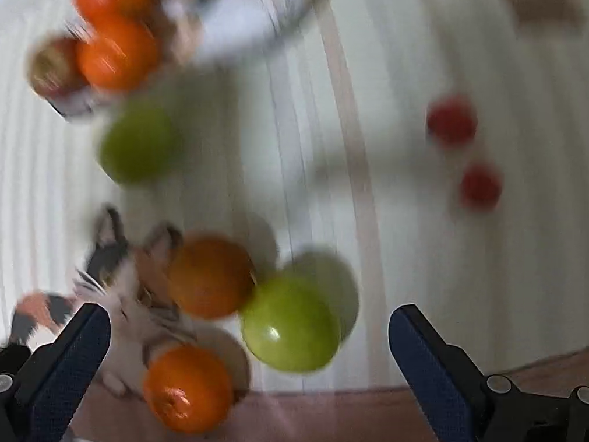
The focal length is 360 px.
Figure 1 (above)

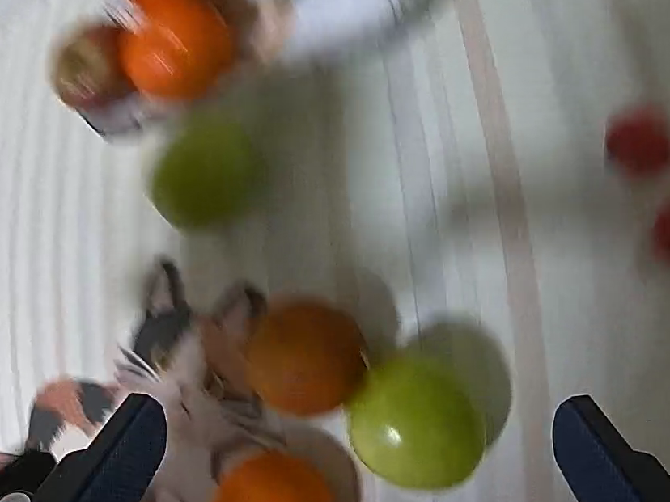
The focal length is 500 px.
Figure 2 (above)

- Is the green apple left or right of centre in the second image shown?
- Left
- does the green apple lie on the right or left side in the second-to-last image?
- Left
